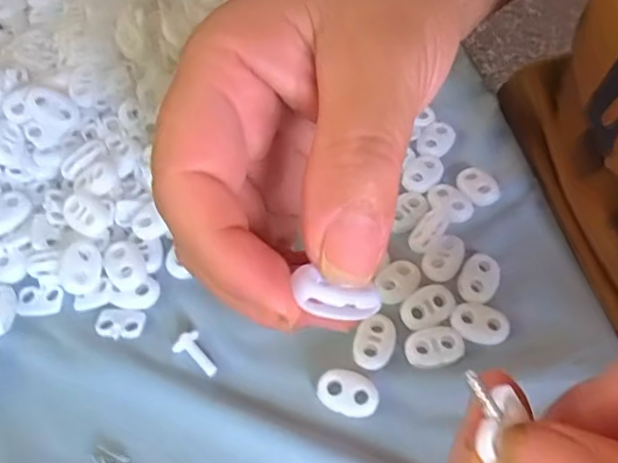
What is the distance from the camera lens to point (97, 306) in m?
0.228

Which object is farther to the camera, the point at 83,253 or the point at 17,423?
the point at 83,253

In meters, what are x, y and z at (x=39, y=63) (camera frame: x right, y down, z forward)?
(-0.131, -0.082, 0.280)

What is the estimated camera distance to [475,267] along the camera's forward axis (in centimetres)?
23.2

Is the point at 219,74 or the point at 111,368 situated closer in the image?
the point at 219,74

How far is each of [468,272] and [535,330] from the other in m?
0.034

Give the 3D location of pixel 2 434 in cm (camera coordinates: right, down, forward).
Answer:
(-11.0, 7.3, 20.5)

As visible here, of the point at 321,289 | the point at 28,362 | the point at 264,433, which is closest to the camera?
the point at 321,289

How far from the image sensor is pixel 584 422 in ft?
0.405

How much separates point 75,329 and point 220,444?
75 mm

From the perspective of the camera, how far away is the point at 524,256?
0.788 feet

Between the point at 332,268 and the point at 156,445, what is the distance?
11.8 cm

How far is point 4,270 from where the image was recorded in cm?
23.5

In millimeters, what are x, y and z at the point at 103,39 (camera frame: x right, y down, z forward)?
(-99, -92, 274)

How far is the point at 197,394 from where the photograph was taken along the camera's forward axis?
207 millimetres

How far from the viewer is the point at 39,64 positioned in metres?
0.280

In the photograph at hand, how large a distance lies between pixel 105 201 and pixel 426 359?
0.484 ft

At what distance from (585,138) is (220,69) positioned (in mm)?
166

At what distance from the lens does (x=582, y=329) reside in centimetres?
22.3

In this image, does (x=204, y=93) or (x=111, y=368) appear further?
(x=111, y=368)

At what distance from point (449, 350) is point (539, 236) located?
0.072 meters

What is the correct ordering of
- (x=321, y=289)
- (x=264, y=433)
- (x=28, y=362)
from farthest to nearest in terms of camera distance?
(x=28, y=362) > (x=264, y=433) > (x=321, y=289)

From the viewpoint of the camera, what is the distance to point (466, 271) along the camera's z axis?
0.757 ft
